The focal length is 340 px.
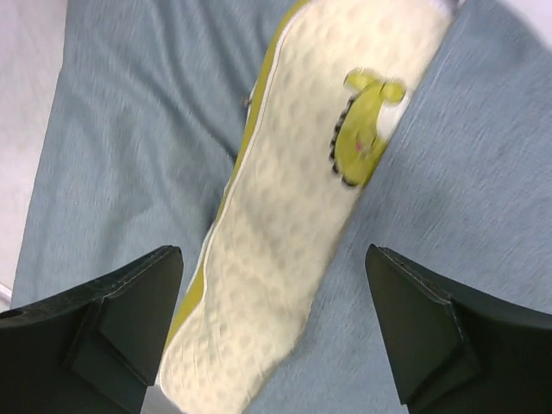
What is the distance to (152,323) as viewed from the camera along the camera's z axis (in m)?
0.114

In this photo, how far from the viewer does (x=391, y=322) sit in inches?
4.67

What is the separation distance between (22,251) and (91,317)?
327 mm

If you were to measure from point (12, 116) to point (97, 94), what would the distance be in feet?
0.259

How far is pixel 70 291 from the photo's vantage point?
91mm

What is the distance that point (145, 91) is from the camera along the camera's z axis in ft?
0.884

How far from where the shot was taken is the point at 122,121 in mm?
279

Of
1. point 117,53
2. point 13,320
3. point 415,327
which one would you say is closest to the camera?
point 13,320

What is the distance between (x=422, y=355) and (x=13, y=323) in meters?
0.097

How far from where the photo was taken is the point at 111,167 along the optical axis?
0.294m

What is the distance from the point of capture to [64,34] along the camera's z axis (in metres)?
0.258

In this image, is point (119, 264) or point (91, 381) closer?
point (91, 381)

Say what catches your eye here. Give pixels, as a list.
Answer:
- pillow (293, 198)

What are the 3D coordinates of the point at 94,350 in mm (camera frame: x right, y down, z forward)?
(-42, 33, 78)

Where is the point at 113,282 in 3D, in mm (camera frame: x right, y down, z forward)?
(-47, 22, 97)

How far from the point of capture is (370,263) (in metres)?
0.145

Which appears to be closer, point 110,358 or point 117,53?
point 110,358

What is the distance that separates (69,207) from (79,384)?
282mm
